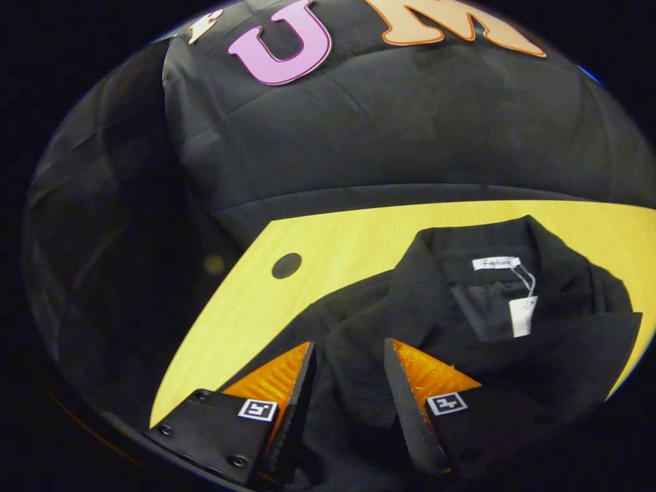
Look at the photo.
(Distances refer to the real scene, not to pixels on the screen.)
So how far is the point at 255,169 from the point at 450,406? -> about 63.6 cm
please estimate depth for the point at 469,319 -> about 15.1 cm
What's the camera depth reading for the collar near 491,239? -> about 19.7 cm
